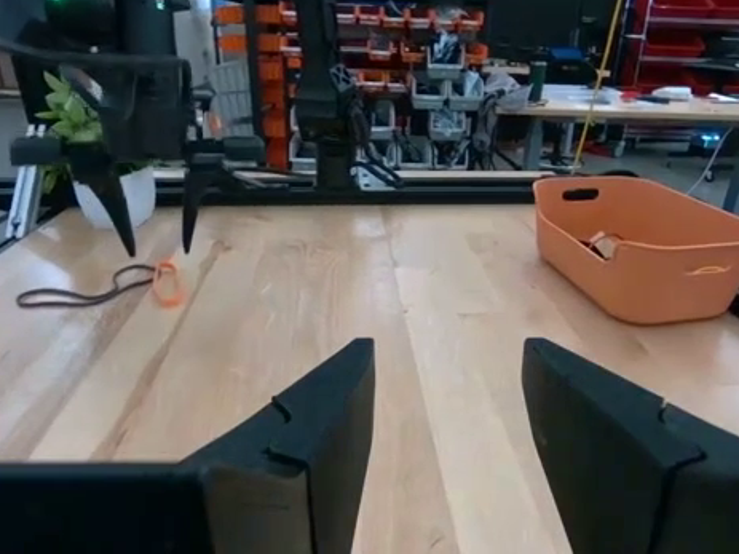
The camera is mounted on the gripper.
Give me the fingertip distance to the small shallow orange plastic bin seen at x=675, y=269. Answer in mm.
367 mm
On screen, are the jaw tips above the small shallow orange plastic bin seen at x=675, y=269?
no
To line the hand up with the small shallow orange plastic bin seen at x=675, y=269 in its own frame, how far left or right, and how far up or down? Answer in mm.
right: 210 mm, then down: 87 mm
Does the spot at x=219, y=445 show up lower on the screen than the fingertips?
yes
